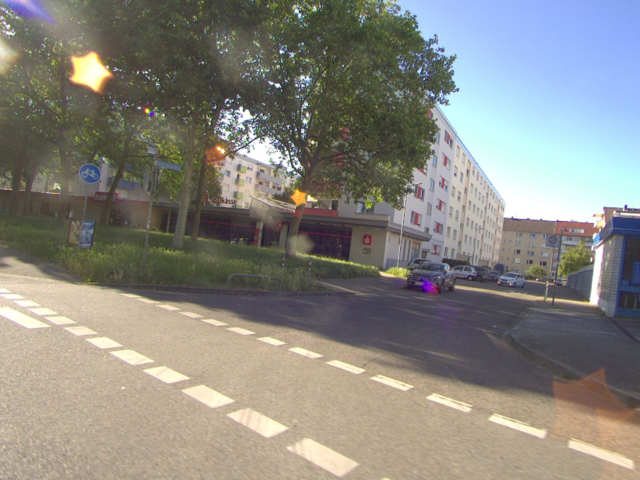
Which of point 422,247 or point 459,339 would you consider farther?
point 422,247

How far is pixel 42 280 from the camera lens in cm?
958

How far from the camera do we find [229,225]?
147 ft

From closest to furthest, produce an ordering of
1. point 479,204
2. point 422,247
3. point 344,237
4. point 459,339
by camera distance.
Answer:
point 459,339 < point 344,237 < point 422,247 < point 479,204

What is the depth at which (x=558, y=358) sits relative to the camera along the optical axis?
6.72 m

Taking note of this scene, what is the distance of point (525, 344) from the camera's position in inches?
309

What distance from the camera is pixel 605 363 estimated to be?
6.56 metres

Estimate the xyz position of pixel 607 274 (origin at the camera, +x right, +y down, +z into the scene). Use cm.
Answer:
(1360, 155, 1773)

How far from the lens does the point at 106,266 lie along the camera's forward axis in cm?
1050

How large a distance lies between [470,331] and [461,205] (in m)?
52.9

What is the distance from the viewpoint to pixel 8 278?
9.24 m

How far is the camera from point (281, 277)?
42.7ft

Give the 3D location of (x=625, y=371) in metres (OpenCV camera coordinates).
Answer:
(5.07, 2.09, 6.17)

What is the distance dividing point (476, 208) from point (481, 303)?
56.7 metres

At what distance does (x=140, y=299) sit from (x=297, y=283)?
583cm

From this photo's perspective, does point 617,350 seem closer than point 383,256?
Yes

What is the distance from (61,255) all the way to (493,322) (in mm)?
12957

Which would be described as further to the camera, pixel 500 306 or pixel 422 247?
pixel 422 247

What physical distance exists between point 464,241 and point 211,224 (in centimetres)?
3980

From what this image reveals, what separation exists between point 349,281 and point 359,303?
7.17 meters

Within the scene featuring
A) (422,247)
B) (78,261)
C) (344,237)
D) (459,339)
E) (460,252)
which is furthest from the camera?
(460,252)

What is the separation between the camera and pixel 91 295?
8.17m

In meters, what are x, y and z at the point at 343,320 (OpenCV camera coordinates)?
(0.52, 1.72, 8.72)
